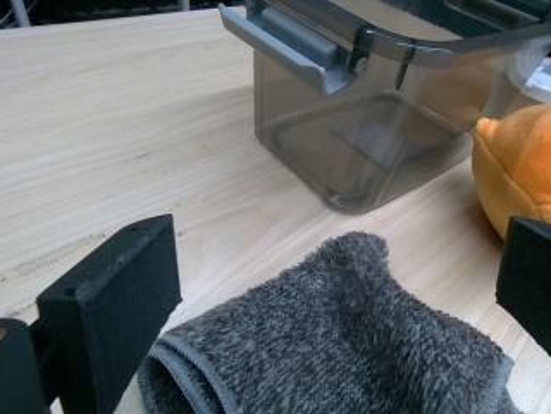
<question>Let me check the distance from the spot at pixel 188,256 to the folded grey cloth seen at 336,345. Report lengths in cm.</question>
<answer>10.4 centimeters</answer>
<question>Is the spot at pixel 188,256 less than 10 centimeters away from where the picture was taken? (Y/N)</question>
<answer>N</answer>
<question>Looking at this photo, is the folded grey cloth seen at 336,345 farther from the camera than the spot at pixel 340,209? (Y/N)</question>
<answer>N</answer>
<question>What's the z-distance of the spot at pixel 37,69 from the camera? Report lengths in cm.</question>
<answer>35.6 centimeters</answer>
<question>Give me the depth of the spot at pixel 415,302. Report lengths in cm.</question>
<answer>15.8 centimeters</answer>
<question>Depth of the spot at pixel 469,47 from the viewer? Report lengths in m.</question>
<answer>0.176 meters</answer>
